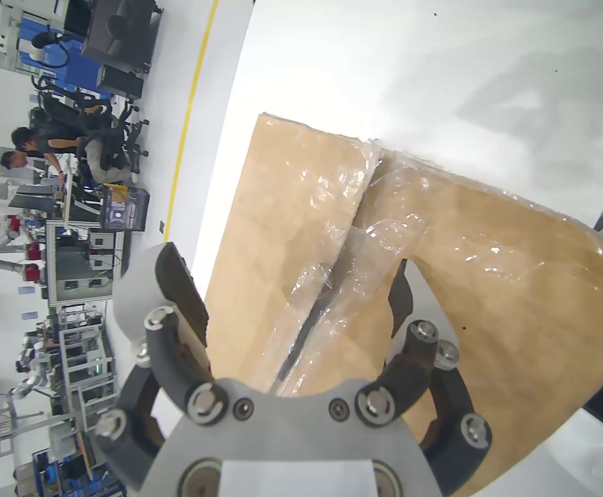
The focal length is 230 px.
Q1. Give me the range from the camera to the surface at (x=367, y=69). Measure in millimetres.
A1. 289 millimetres

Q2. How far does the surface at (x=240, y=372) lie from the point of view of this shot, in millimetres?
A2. 209 millimetres

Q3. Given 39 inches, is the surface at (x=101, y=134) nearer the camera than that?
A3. no

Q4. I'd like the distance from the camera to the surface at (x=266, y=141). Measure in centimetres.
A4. 17.8 centimetres

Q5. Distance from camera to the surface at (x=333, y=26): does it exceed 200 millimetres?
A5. yes

